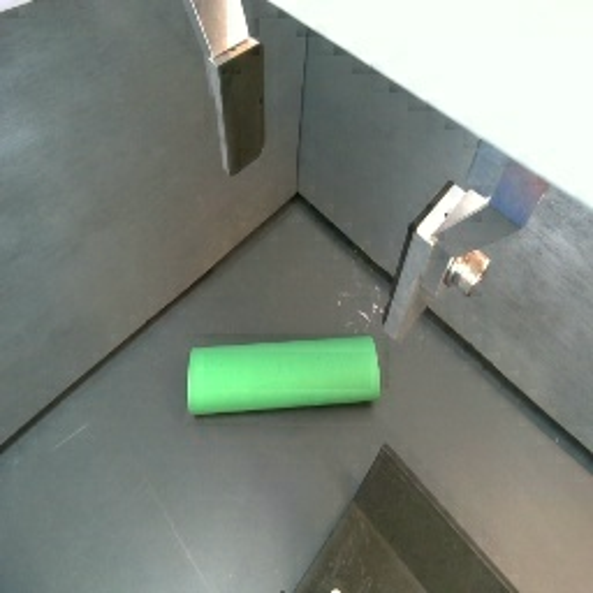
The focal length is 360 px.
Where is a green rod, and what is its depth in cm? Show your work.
Position in the image: (283, 376)
Opposite edges: (188, 382), (377, 369)
Span in pixels = √((377 - 188)² + (382 - 369)²) = 189 px
Actual span ≈ 14.8 cm
Distance from the camera = focal length · actual span / span in pixels = 360 · 14.8 / 189 = 28.2 cm
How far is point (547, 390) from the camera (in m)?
0.290
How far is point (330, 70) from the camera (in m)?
0.397
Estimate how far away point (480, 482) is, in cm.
27.4
